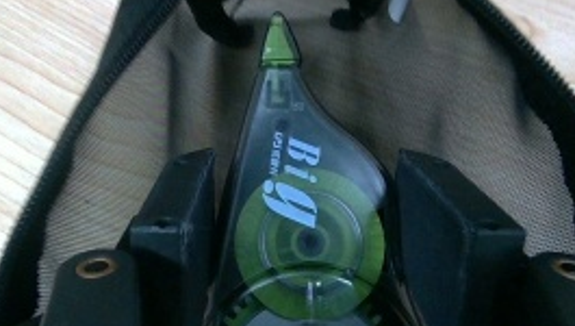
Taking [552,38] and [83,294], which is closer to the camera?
[83,294]

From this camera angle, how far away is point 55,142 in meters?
0.160

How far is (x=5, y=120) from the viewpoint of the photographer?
0.166 meters

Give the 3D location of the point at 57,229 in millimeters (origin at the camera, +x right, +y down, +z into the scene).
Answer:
(-77, 22, 153)

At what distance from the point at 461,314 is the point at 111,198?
0.119 meters

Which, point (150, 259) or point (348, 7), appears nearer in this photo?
point (150, 259)

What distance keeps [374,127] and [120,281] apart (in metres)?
0.115

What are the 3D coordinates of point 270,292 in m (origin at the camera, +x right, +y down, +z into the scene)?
(-0.003, 0.023, 0.085)

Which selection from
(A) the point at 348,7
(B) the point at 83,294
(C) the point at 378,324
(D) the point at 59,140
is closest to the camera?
(B) the point at 83,294

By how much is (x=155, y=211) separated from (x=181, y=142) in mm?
88

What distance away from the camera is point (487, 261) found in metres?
0.073

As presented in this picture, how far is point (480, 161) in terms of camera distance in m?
0.157

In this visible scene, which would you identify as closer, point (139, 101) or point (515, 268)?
point (515, 268)

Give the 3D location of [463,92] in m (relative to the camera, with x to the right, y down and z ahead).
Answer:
(0.060, -0.024, 0.165)

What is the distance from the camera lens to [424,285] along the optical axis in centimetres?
8.7

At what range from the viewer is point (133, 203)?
15.5 centimetres

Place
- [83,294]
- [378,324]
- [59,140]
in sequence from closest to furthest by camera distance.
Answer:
[83,294] < [378,324] < [59,140]

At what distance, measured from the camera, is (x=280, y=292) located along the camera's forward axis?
8.5 centimetres

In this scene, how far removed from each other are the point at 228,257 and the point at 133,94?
0.101 metres

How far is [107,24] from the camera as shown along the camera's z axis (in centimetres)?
17.7

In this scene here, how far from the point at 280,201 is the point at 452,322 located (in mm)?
35

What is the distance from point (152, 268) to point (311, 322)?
0.099 ft

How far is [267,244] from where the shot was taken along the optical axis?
0.087 meters
